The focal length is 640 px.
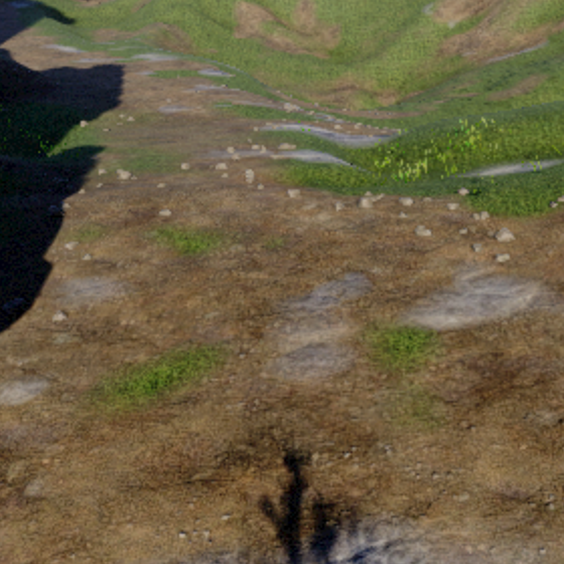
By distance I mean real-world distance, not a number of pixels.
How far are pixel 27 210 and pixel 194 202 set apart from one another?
11.1 ft

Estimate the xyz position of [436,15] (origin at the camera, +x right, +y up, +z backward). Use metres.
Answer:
(14.11, 23.42, -58.76)

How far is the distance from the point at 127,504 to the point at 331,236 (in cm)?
664

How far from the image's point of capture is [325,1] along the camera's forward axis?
217 feet

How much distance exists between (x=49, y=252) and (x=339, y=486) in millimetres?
7904

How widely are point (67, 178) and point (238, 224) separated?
689 cm

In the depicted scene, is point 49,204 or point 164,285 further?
point 49,204

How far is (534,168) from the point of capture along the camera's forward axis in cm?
1449

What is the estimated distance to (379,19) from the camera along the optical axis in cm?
6251

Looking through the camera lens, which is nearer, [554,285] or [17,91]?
[554,285]

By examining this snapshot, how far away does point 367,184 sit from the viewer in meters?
15.8

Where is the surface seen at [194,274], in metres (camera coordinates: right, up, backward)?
(-1.36, 0.06, -11.16)

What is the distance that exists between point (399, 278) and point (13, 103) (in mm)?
26478

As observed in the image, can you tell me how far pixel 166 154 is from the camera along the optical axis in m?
20.6

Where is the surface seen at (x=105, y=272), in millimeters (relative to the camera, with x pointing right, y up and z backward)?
(-2832, 77, -11496)

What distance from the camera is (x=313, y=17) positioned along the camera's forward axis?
2587 inches

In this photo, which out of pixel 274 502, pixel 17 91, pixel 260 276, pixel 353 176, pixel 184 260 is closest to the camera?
pixel 274 502

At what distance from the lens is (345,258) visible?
36.5 ft

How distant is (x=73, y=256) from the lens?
12189 millimetres

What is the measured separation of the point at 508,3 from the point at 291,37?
64.5 feet

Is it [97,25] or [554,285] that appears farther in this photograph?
[97,25]

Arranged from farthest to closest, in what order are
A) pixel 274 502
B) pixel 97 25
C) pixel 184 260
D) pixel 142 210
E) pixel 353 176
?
1. pixel 97 25
2. pixel 353 176
3. pixel 142 210
4. pixel 184 260
5. pixel 274 502

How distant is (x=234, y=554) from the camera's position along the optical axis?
593 centimetres
